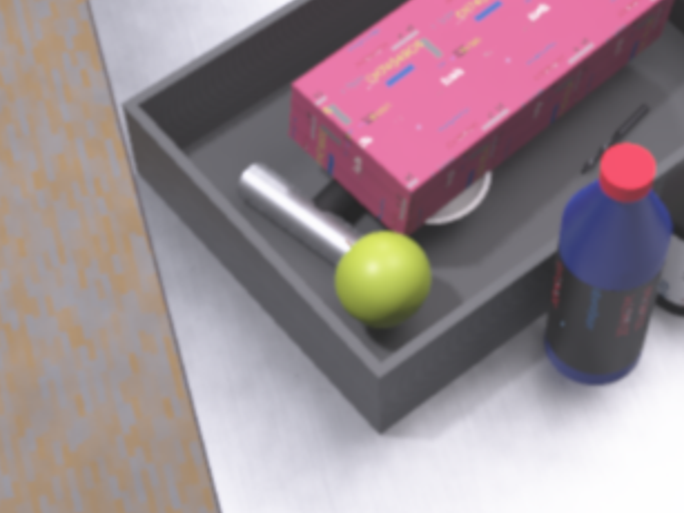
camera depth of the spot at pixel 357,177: 113 centimeters
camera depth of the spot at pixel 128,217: 212 centimeters
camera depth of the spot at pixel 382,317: 109 centimeters
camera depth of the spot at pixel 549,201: 119 centimeters
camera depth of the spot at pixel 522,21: 116 centimeters
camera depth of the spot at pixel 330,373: 111 centimeters
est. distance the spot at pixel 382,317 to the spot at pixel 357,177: 10 centimeters
